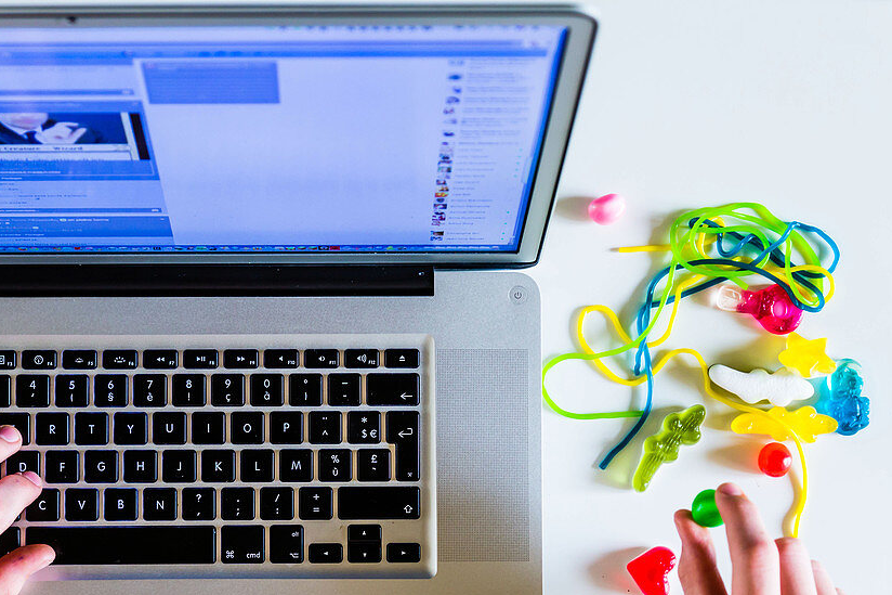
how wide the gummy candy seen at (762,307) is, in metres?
0.020 meters.
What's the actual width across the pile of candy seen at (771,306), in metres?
0.150 meters.
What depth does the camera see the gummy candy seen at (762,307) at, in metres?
0.481 meters.
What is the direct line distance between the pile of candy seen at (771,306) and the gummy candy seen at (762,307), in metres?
0.004 meters.
